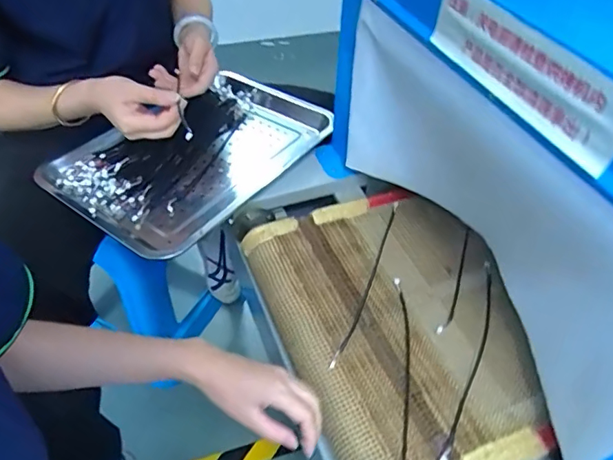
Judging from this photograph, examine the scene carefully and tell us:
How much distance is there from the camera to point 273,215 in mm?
721

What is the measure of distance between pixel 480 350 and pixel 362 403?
0.158m

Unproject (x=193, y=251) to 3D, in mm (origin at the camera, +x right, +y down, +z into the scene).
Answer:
(-337, 63, 1476)

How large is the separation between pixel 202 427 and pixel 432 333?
692 millimetres

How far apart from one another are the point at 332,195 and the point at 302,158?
0.081 m

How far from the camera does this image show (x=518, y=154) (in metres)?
0.431

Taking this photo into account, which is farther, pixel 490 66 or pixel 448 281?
pixel 448 281

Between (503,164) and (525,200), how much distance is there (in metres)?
0.040

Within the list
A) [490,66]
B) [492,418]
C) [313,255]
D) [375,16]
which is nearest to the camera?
[490,66]

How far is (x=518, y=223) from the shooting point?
505 millimetres

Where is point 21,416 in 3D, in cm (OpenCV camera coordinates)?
(-20.3, 13.3, 35.2)

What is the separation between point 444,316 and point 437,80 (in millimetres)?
273

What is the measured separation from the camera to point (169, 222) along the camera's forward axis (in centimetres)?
67.6

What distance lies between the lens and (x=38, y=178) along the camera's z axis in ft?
2.340

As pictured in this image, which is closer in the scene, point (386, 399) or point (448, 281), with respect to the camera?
point (386, 399)

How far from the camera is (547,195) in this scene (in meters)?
0.424

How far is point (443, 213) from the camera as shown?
70.5 centimetres

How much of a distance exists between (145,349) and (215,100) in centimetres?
51.6

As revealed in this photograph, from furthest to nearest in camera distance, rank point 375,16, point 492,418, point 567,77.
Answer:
point 375,16, point 492,418, point 567,77

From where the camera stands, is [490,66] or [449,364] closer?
[490,66]

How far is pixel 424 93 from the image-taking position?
1.791ft

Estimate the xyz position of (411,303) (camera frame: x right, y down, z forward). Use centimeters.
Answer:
(12.7, 8.8, 59.8)

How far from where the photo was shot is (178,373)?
18.04 inches
